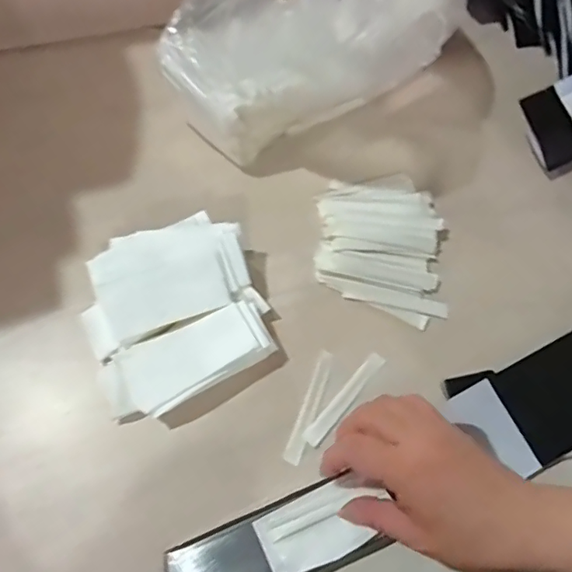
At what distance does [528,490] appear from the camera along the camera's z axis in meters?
0.300

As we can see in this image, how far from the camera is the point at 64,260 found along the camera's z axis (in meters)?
0.459

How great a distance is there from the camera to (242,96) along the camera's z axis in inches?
17.33

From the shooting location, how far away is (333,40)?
0.413 meters

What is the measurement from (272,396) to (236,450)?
50 mm

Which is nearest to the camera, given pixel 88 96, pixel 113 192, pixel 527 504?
pixel 527 504

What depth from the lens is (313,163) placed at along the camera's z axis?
518 millimetres

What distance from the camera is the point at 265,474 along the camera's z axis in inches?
15.61

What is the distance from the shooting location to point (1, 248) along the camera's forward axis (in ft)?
1.518

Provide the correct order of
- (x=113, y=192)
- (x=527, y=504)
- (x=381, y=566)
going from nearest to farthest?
(x=527, y=504)
(x=381, y=566)
(x=113, y=192)

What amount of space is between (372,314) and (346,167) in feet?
0.541

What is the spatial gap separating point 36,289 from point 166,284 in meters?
0.127

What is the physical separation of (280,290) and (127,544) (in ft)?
0.748

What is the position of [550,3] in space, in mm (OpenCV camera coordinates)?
(271, -289, 528)

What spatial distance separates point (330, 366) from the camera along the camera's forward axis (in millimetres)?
417

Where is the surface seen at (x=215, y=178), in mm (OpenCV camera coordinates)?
(-68, -104, 497)

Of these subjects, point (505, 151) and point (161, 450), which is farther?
point (505, 151)

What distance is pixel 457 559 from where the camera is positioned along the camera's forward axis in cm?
30.5

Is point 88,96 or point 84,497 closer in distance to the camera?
point 84,497

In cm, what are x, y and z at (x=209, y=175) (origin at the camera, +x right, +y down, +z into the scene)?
(-7.4, -10.7, 49.8)

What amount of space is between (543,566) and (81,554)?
11.84 inches

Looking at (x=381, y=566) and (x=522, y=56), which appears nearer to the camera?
(x=381, y=566)

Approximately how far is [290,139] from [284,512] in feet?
1.119
